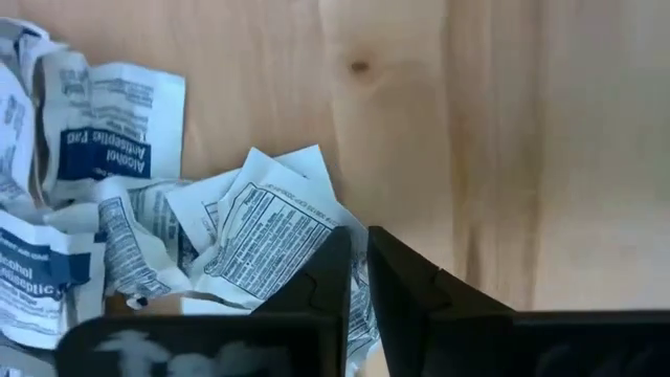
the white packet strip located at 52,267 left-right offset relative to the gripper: Left: 9.1 cm
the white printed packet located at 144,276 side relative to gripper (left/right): Left
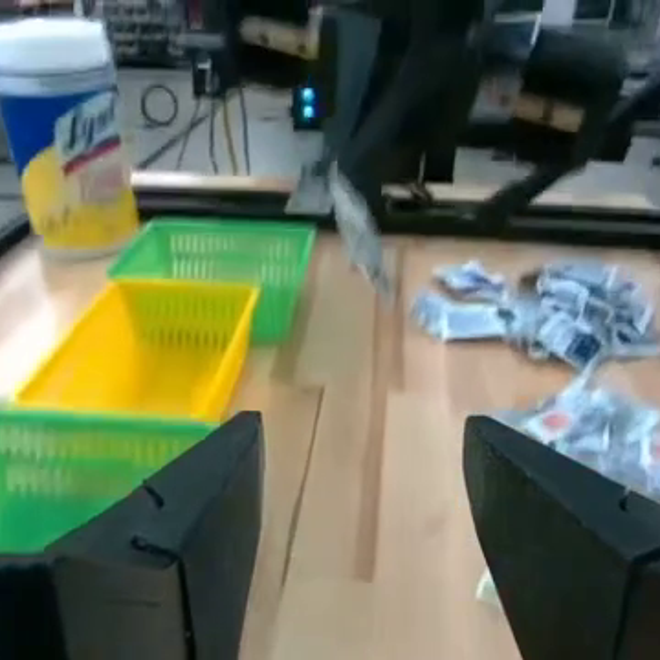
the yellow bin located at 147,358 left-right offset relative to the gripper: Left: 13.8 cm
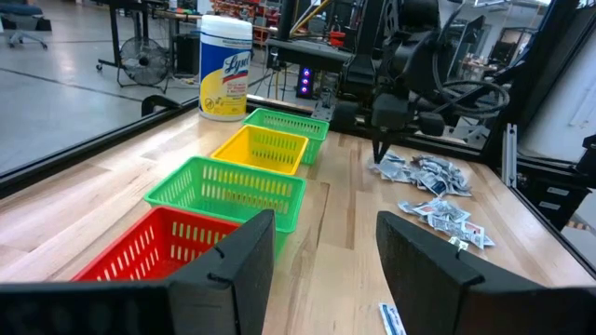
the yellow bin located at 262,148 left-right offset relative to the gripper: Left: 7.5 cm
